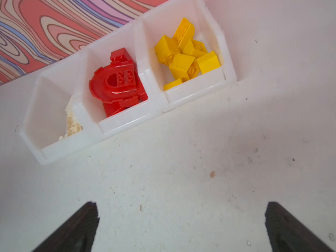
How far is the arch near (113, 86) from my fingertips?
Roughly 271 millimeters.
